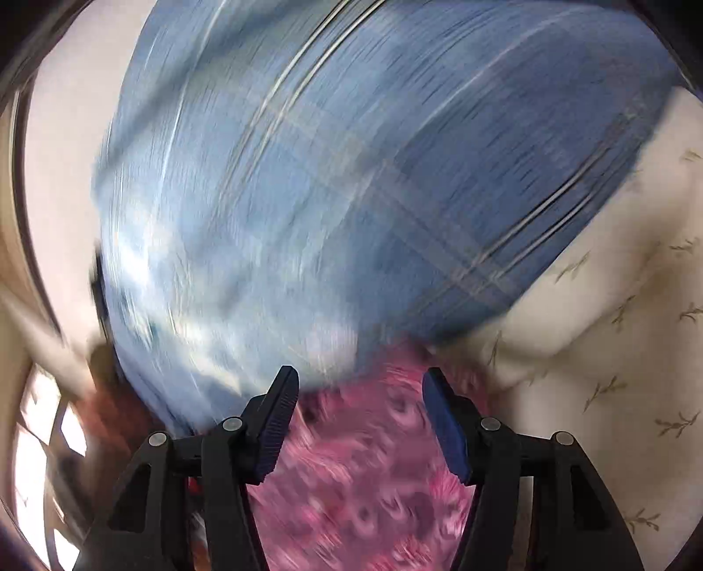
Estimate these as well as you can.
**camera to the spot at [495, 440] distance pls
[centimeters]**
Approximately 6.2 centimeters

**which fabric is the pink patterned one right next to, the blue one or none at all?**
the pink patterned fabric is right next to the blue one.

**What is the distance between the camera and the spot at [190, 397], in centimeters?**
Approximately 39.5 centimeters

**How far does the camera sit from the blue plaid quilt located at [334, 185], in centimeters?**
Approximately 13.2 centimeters

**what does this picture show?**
a close, wide-angle view of a black two-fingered gripper in front of blue, pink patterned and cream leafy fabrics.

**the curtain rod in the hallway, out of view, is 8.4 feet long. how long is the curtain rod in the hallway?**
the curtain rod in the hallway is 8.4 feet long.

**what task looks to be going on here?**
handling some fabric or bedding

